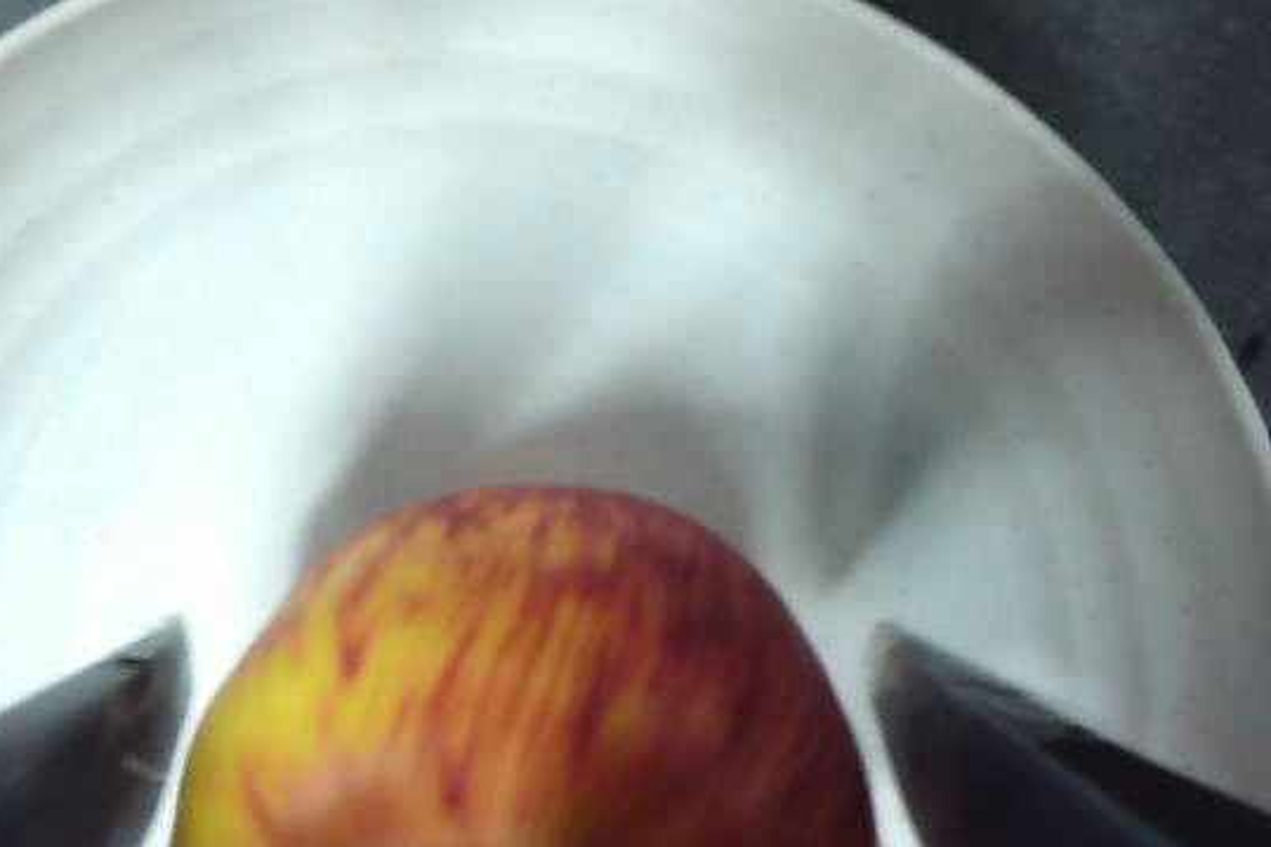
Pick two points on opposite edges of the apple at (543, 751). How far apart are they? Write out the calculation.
Actual size ≈ 5.9 cm
Endpoints: (192, 751), (857, 751)
Size in the image = 857 − 192 = 665 px
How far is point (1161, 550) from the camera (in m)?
0.125
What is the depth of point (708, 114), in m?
0.122
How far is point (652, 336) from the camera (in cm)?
14.0
